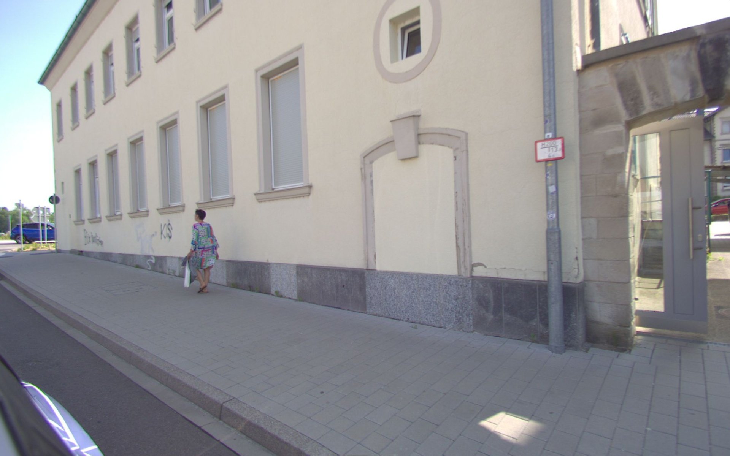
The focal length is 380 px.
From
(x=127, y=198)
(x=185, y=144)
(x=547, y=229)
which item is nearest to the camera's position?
(x=547, y=229)

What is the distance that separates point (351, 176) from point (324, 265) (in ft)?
4.87

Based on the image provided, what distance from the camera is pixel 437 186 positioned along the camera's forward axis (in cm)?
465

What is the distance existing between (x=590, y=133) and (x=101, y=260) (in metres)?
16.0

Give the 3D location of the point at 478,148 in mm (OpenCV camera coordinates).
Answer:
(1345, -864, 4292)

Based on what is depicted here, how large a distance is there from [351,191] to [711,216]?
4.07m

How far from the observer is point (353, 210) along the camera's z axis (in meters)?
5.61

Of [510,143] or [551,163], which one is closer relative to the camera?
[551,163]

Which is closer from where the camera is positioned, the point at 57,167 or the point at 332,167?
the point at 332,167

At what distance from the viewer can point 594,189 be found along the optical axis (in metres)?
3.74

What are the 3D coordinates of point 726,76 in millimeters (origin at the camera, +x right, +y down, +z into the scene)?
(2976, -1178, 3071)

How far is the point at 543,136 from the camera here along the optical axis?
363cm

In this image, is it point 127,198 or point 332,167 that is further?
point 127,198

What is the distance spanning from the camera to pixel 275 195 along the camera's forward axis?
6.81 m

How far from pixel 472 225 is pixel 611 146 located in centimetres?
152

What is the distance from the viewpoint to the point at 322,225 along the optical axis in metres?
6.09

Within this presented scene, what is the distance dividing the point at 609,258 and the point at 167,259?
995cm

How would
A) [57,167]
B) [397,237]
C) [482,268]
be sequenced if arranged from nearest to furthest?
[482,268], [397,237], [57,167]

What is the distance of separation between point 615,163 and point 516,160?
35.0 inches

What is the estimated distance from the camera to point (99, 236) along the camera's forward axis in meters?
14.5

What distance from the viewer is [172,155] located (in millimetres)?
10294

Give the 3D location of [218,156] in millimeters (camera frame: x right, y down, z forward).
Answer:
(-3208, -1551, 8639)

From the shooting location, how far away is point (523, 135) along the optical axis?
398 cm
